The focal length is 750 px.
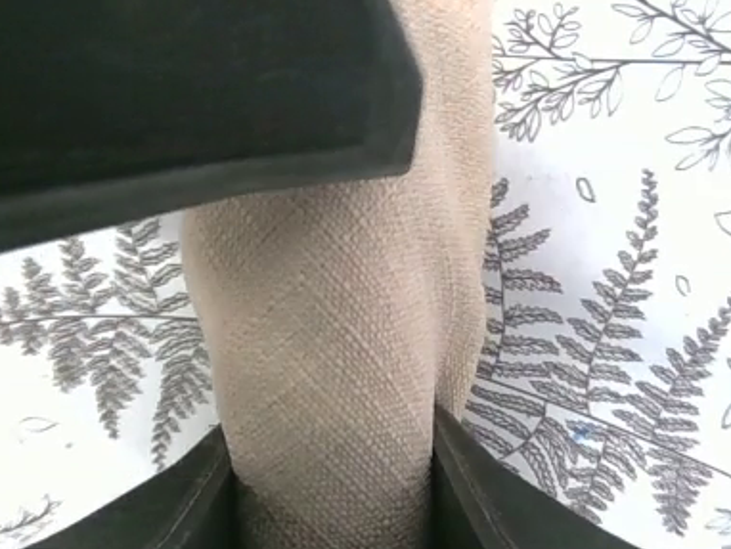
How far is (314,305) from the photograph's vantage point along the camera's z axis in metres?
0.103

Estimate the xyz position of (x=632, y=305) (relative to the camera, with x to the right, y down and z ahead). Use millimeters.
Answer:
(51, 6, 145)

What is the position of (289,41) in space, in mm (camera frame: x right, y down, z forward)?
(-7, -22, 72)

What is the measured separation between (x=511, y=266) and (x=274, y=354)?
0.062 metres

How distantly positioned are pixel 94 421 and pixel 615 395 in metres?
0.111

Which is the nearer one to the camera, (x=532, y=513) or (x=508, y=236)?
(x=532, y=513)

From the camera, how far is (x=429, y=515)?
11.4 centimetres

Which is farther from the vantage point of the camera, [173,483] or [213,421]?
[213,421]

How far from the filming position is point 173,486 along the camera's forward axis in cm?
9.8

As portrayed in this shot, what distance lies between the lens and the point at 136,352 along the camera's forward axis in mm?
161

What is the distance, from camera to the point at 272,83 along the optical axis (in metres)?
0.072

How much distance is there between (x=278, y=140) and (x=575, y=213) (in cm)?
8.6

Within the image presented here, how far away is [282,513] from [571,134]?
88 mm

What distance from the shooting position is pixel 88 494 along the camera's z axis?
0.166 meters

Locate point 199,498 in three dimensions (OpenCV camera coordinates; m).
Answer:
(-0.021, 0.029, 0.094)

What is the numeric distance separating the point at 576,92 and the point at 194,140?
0.316 feet

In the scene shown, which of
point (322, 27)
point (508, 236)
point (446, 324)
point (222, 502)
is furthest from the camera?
point (508, 236)

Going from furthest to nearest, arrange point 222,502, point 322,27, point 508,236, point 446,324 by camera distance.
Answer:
point 508,236 > point 446,324 > point 222,502 > point 322,27

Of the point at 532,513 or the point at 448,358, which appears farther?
the point at 448,358

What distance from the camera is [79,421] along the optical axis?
164 millimetres

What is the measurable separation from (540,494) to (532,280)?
0.059m

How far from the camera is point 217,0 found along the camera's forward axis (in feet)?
0.214

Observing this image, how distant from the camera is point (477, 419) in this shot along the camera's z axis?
0.497 ft
